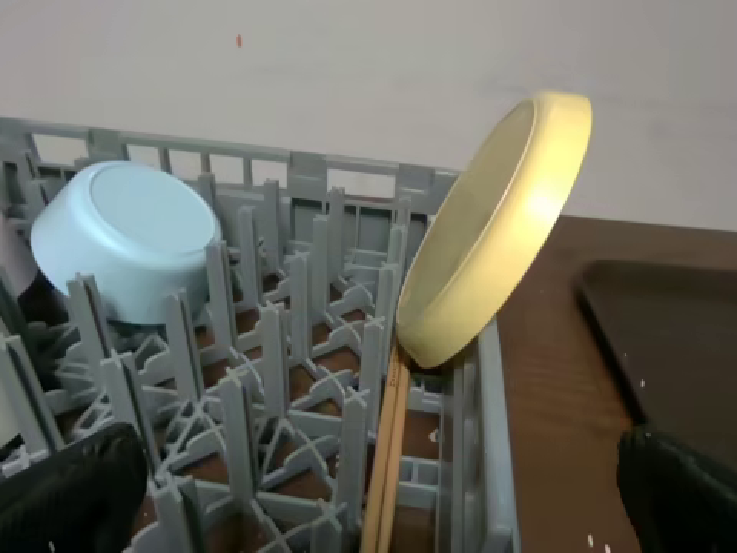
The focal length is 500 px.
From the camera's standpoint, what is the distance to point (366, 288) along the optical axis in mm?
401

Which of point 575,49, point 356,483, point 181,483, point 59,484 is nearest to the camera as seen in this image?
point 59,484

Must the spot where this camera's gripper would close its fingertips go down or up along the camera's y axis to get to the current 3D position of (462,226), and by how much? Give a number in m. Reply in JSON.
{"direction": "up", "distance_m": 0.062}

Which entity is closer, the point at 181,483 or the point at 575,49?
the point at 181,483

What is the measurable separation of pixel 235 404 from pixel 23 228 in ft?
1.245

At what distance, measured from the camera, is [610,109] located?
1.803 feet

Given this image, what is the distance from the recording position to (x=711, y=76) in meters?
0.522

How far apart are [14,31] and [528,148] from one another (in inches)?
24.37

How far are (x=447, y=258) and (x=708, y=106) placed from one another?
457mm

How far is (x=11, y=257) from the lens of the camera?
0.319 metres

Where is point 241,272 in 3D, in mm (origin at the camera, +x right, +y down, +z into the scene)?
(-95, -3, 378)

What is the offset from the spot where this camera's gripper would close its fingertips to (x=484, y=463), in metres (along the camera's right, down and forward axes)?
(0.040, 0.032, 0.080)

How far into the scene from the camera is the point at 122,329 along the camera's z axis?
13.44 inches

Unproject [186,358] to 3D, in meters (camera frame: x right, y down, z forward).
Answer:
(-0.102, 0.046, 0.280)

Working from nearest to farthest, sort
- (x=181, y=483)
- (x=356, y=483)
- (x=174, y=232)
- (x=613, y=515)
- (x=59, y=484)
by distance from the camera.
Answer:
(x=59, y=484) < (x=181, y=483) < (x=356, y=483) < (x=613, y=515) < (x=174, y=232)

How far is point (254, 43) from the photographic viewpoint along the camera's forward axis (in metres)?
0.549

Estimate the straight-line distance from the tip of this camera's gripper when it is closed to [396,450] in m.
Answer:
0.185

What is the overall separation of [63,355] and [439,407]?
25.3 cm

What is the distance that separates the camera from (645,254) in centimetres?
53.6

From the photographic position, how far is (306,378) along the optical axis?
331 mm

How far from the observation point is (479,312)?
0.232 m

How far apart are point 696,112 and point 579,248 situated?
20.2 cm

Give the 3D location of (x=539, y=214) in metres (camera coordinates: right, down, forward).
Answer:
(0.076, -0.027, 0.218)

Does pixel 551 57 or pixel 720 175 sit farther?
pixel 720 175

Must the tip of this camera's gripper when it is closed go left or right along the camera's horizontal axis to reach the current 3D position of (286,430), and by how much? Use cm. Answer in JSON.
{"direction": "left", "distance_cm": 4.8}

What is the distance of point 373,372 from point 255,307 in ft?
0.520
